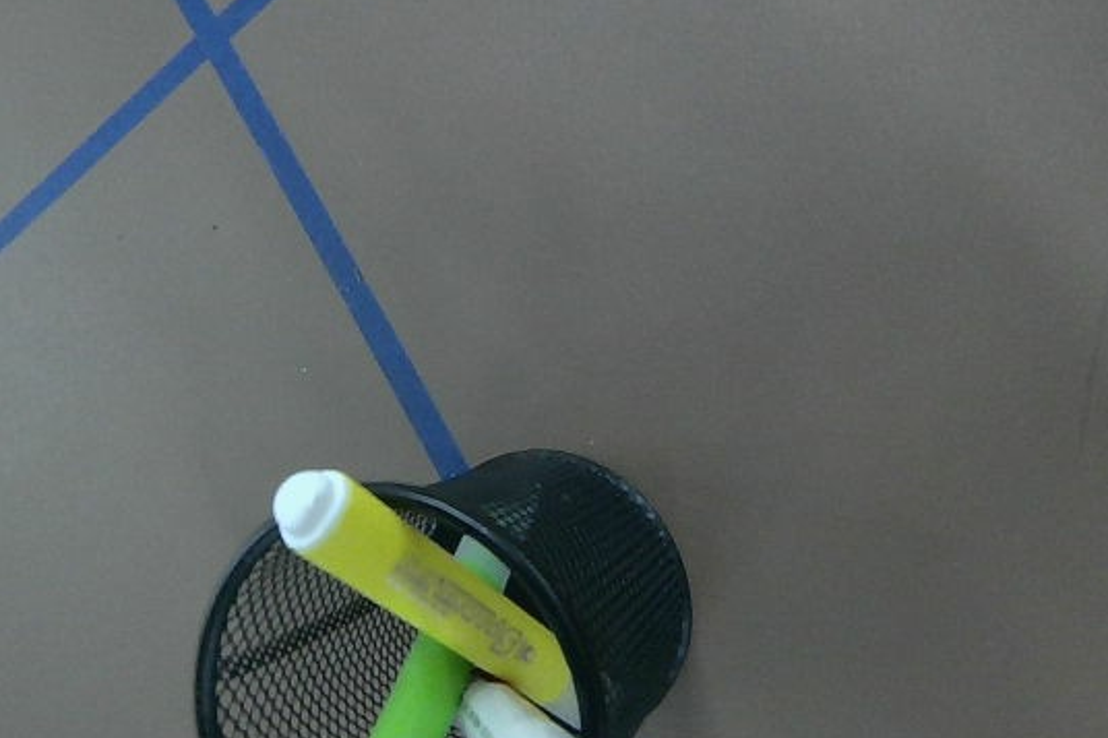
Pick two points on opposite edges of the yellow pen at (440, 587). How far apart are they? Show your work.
Physical size: about 1.5 cm
Edge pixels: (415, 625), (458, 561)
Apparent size = sqrt((458 - 415)^2 + (625 - 561)^2) = 77 px
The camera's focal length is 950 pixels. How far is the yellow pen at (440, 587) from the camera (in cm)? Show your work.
Depth = focal length * physical size / apparent size = 950 * 1.5 / 77 = 18.5 cm
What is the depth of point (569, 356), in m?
0.28
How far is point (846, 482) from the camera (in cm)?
24.6
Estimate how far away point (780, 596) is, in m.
0.25
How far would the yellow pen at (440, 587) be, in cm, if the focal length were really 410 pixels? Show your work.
Depth = focal length * physical size / apparent size = 410 * 1.5 / 77 = 8.0 cm
